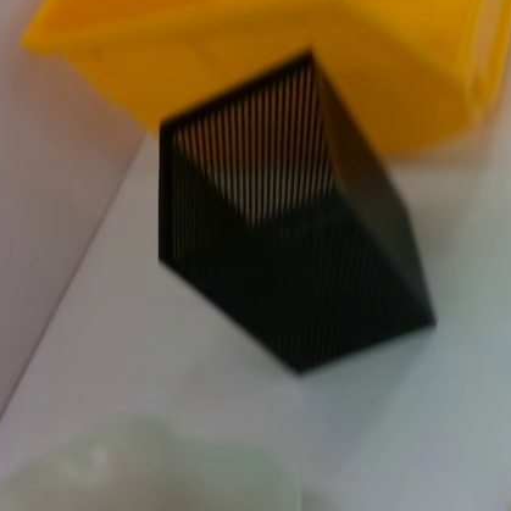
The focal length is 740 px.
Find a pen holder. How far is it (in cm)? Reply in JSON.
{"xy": [282, 231], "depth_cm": 24.7}
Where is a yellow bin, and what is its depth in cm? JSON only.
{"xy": [317, 25], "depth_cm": 29.1}
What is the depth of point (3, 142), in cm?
39.2
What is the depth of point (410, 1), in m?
0.414
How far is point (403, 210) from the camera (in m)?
0.331
